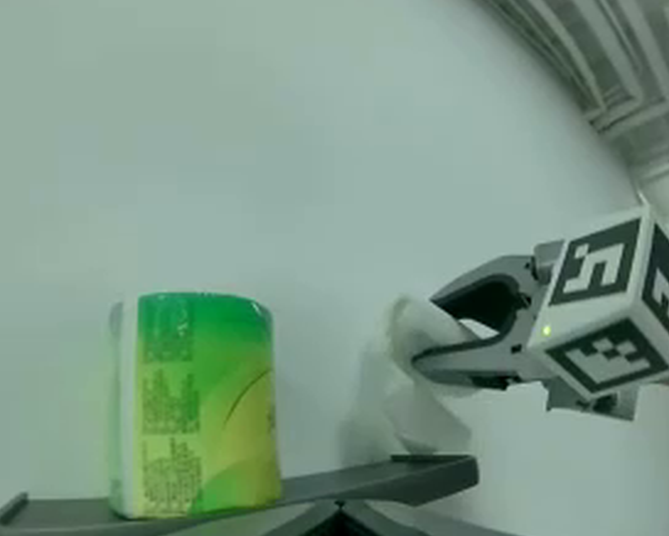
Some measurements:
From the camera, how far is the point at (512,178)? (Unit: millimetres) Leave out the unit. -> 700
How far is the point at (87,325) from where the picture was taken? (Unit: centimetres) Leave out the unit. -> 20.8
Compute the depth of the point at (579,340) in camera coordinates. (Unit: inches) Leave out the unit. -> 6.6
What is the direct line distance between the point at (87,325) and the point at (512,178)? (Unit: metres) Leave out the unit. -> 0.742
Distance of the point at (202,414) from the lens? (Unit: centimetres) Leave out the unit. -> 14.7
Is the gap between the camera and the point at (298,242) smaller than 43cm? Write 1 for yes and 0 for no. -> 1
